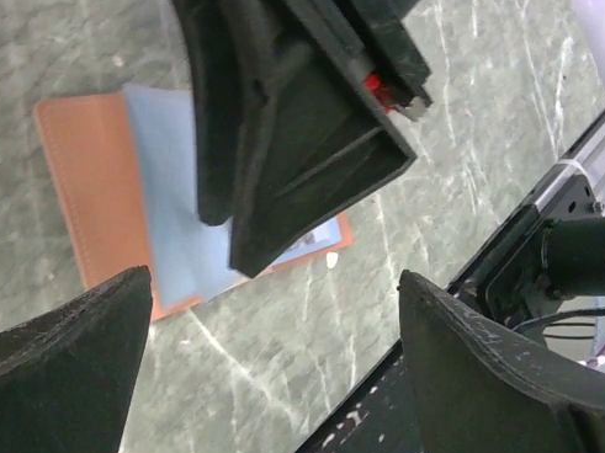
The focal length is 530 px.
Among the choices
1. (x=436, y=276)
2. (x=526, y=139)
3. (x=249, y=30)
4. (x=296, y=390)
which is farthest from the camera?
(x=526, y=139)

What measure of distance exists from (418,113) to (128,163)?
136 millimetres

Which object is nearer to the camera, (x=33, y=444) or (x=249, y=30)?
(x=33, y=444)

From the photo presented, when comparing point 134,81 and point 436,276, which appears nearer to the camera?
point 134,81

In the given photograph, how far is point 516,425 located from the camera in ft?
0.23

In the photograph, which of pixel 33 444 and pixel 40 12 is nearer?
pixel 33 444

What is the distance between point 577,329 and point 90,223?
0.42m

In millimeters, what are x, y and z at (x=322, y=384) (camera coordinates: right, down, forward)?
(11, 91, 309)

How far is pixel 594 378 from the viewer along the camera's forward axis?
3.02 inches

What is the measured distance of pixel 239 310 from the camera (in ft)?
0.93

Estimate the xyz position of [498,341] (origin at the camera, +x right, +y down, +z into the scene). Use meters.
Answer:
(0.034, 0.020, 0.094)

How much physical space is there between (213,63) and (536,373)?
16.1cm

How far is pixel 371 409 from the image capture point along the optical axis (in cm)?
32.8

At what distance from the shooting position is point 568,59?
0.53 m

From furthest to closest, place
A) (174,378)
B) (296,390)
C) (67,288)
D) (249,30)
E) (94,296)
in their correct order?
(296,390) > (174,378) > (67,288) > (249,30) > (94,296)

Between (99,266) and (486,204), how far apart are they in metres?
0.30

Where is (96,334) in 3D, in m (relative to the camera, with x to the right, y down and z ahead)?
(-0.041, 0.022, 0.106)

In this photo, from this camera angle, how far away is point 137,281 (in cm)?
13.4

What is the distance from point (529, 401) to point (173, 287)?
0.21 metres

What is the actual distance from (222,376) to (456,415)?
0.637 ft

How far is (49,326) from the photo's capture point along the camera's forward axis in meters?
0.10

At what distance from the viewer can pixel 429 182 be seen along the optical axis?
38.2 centimetres

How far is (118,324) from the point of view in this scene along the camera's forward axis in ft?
0.39
